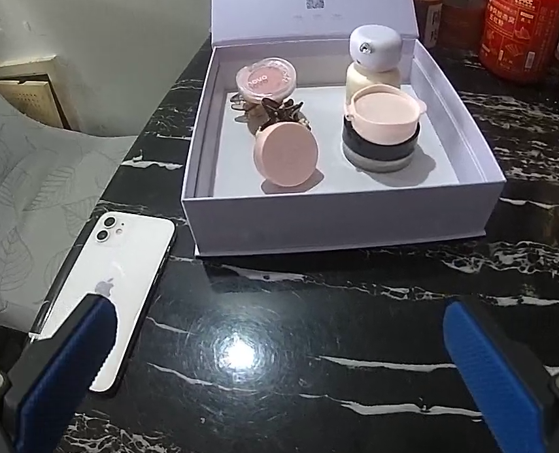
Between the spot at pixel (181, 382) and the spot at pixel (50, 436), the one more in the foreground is the spot at pixel (50, 436).
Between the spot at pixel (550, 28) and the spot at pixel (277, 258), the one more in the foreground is the spot at pixel (277, 258).
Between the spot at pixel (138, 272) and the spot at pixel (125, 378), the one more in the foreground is the spot at pixel (125, 378).
